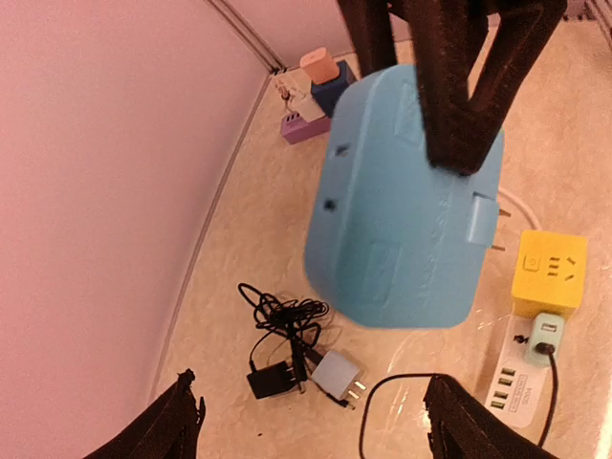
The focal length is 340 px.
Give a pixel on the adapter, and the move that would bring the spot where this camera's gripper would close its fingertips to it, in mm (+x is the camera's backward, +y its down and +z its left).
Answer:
[402,206], offset (21, -56, -20)

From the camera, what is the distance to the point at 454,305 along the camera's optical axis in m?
0.087

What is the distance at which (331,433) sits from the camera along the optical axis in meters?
0.338

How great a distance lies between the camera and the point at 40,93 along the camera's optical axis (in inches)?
15.05

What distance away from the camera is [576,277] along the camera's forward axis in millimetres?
195

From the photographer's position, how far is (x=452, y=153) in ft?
0.238

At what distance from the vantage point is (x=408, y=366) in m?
0.328

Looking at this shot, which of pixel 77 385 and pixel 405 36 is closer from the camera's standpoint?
pixel 77 385

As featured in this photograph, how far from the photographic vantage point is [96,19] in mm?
435

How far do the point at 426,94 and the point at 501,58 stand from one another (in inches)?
1.13

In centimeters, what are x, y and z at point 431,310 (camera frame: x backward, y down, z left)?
(-8.3, 2.1, -3.3)

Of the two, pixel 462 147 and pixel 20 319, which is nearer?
pixel 462 147

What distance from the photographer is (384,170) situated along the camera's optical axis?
0.233 ft

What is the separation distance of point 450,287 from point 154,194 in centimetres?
58.4

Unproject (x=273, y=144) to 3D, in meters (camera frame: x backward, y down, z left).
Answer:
(-0.618, -0.160, 0.062)

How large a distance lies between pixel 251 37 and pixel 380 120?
80.3 centimetres

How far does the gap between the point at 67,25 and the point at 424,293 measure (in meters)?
0.647

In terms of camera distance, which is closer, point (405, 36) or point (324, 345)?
point (324, 345)
